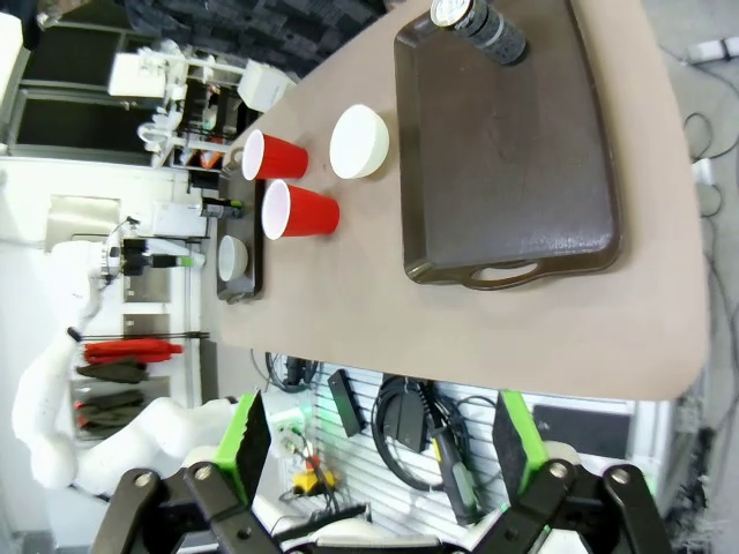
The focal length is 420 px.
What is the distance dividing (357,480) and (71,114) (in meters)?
4.05

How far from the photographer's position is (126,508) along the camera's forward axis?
8.3 centimetres

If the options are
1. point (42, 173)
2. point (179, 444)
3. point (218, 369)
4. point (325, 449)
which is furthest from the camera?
point (218, 369)

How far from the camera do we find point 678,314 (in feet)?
0.99

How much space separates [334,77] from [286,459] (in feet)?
3.29

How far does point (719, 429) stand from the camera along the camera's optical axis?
32.10 inches

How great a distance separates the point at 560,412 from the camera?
0.52 m

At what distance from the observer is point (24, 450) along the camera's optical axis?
2.72 meters

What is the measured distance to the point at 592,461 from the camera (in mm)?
474

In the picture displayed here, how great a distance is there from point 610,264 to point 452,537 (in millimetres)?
598

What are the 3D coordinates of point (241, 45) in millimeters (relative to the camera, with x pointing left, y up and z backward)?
(277, 517, -771)

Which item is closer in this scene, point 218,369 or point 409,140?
point 409,140

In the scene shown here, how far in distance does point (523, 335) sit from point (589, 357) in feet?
0.27

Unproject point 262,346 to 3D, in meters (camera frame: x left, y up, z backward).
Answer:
(0.252, -0.143, -0.953)

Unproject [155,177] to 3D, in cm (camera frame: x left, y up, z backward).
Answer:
(210.3, 106.1, -363.7)

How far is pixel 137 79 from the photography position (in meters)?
2.30

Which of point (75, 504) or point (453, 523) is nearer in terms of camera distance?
point (453, 523)

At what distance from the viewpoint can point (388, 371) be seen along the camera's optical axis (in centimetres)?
60.7

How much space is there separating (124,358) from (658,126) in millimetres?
4117

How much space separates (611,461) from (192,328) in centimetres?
419.2

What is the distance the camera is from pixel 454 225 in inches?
20.01

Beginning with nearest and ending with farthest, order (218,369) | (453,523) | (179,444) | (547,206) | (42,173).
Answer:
(547,206) < (453,523) < (179,444) < (42,173) < (218,369)

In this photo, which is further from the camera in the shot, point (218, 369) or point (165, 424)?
point (218, 369)
